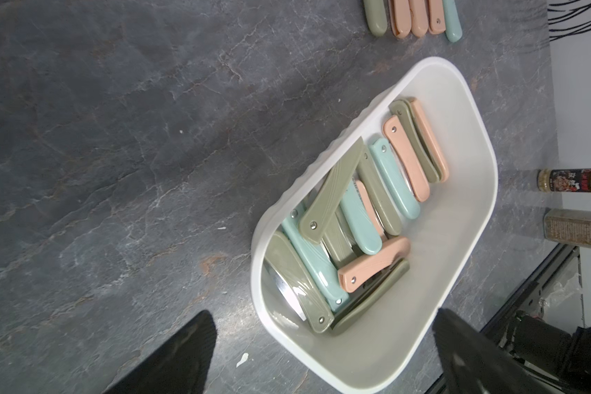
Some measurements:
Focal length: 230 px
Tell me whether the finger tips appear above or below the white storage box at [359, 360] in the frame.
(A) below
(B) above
B
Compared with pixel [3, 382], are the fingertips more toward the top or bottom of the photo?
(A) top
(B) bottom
A
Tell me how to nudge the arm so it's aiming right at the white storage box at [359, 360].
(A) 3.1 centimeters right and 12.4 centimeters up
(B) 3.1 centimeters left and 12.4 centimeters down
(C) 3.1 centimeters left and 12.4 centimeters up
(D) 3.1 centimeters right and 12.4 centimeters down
D
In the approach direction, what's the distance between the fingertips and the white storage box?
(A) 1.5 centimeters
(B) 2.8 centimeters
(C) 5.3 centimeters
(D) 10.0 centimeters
C
